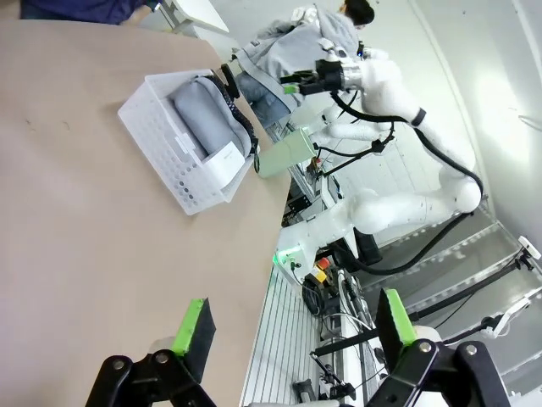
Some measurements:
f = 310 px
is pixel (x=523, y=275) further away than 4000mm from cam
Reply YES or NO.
NO
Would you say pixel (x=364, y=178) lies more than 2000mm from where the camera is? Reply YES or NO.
YES
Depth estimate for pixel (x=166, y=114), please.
Roughly 380mm.
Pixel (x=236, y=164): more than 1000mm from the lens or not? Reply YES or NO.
NO
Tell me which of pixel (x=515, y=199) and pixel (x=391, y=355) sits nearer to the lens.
That would be pixel (x=391, y=355).
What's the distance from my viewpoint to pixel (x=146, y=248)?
352mm.
